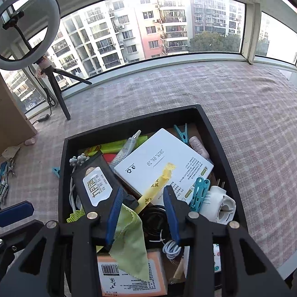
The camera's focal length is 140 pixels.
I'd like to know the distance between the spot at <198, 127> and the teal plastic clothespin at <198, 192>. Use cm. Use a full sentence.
The 3D distance between the spot at <198, 127> and the teal plastic clothespin at <198, 192> comes to 16.6 cm.
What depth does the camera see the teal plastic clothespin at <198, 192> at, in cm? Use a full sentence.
In camera coordinates, the teal plastic clothespin at <198, 192> has a depth of 19.4 cm.
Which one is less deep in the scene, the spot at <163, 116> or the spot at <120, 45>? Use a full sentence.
Of the spot at <163, 116> and the spot at <120, 45>, the camera is closer to the spot at <163, 116>.
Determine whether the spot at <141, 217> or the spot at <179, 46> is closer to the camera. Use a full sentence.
In the depth comparison of the spot at <141, 217> and the spot at <179, 46>, the closer one is the spot at <141, 217>.
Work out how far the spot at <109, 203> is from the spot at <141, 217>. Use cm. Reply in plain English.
Straight-line distance, the spot at <109, 203> to the spot at <141, 217>: 11.2 cm.
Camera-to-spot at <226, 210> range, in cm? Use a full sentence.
From where the picture was taken, the spot at <226, 210> is about 18.4 cm away.
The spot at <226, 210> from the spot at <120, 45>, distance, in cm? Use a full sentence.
The vector from the spot at <226, 210> to the spot at <120, 45> has a length of 64.0 cm.
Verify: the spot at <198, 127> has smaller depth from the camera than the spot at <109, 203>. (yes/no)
no
